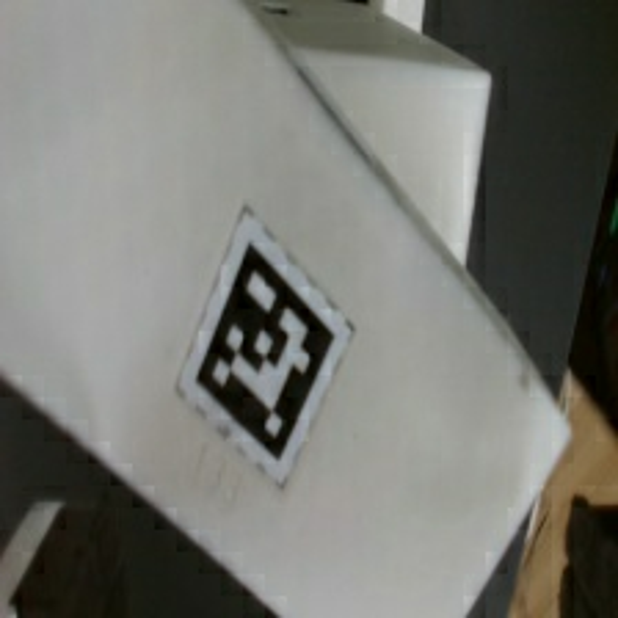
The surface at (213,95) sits 7cm from the camera.
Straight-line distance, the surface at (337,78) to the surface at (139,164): 6cm.
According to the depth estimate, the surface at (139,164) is 7cm from the camera.
